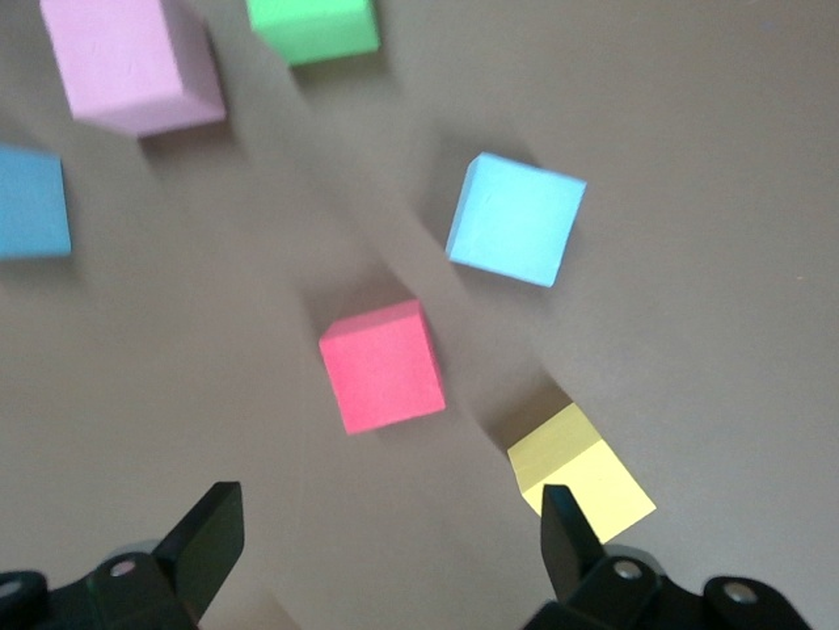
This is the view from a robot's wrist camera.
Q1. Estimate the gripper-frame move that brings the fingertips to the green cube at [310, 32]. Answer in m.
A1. 0.052 meters left, then 0.209 meters up, then 0.130 meters forward

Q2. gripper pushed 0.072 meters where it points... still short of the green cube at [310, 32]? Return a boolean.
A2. true

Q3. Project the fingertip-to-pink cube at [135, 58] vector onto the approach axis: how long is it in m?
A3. about 0.118 meters

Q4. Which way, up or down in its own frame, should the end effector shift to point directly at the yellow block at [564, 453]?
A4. down

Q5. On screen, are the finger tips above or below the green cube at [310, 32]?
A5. below

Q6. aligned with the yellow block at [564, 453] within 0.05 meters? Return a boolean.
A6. false

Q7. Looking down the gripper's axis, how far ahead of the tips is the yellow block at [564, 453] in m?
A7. about 0.150 meters

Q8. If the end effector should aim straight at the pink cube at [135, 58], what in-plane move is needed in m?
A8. 0.141 meters left, then 0.190 meters up

